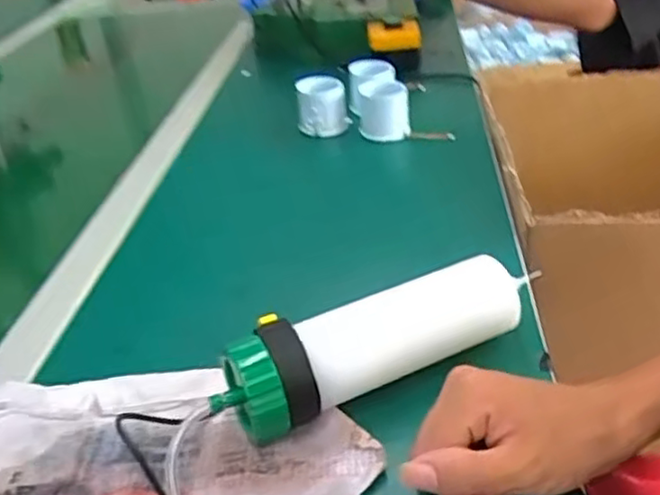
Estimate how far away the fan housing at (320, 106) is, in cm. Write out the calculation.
Edge pixels: (322, 74), (322, 138)
Real span ≈ 7.4 cm
Apparent span = 138 - 74 = 64 px
Focal length ≈ 670 px
Depth = focal length · real span / apparent span = 670 · 7.4 / 64 = 77.5 cm
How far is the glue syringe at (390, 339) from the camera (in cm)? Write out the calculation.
Edge pixels: (210, 408), (508, 270)
Real span ≈ 20.9 cm
Apparent span = √((508 - 210)² + (408 - 270)²) = 328 px
Depth = focal length · real span / apparent span = 670 · 20.9 / 328 = 42.7 cm
